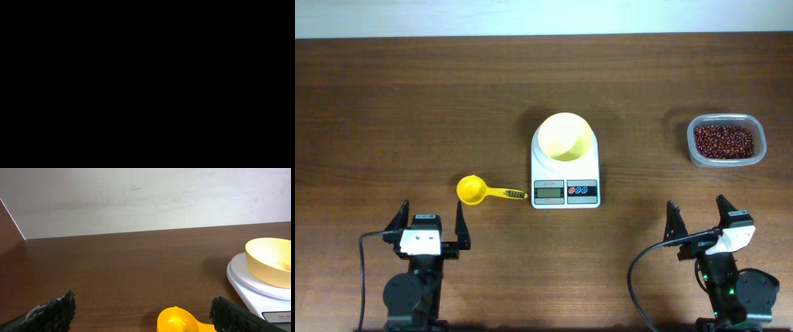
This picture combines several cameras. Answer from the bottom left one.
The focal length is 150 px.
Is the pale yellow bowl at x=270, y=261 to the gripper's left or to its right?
I'd say right.
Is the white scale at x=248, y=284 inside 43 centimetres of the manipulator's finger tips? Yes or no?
Yes
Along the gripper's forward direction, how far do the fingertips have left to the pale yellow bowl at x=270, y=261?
20.4 centimetres from the fingertips.
